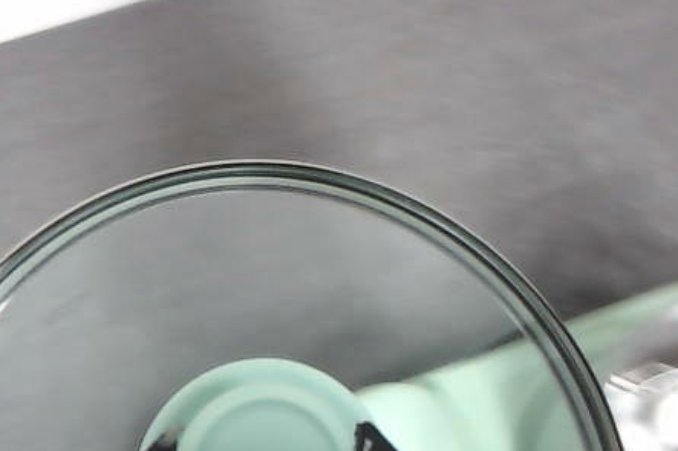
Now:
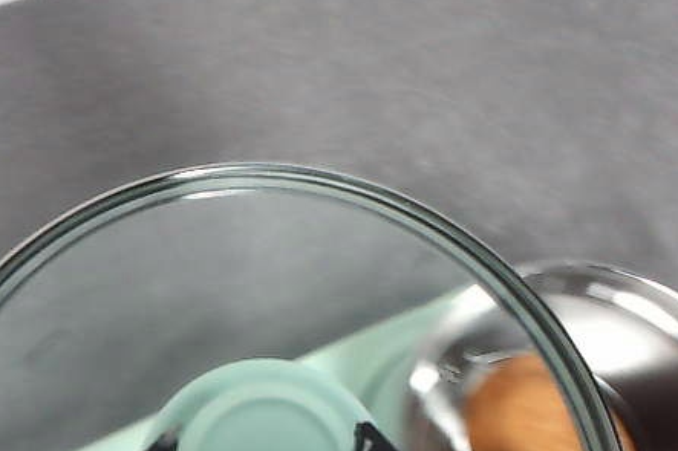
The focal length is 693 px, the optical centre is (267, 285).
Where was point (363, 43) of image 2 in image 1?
[528, 33]
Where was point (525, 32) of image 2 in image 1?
out of view
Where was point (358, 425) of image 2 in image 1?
on the gripper
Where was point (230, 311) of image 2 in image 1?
[382, 308]
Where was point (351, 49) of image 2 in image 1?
[515, 39]
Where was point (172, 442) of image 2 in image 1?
on the gripper
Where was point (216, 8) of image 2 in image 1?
out of view
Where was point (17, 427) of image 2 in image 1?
hidden
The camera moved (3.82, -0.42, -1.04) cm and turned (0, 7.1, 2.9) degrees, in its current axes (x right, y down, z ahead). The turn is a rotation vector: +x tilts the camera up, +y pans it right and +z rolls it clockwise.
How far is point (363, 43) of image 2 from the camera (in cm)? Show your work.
Same point in image 1: (528, 33)
Lens distortion: small
With the camera's turn undone = (528, 33) rotated by (0, -7.1, -2.9) degrees = (422, 32)
Shift in x = 422 - 363 = 59 px
Pixels from centre = 422 - 267 = 155 px
Depth = (focal length · move right - pixels from centre · move ahead) / shift = (693 · 3.82 - 155 · (-1.04)) / 59 = (2647.26 - (-161.2)) / 59 = 2808.46 / 59 = 47.6 cm
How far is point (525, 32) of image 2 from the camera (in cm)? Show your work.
Same point in image 1: out of view, so can't triangulate
Depth ≈ 50.2 cm
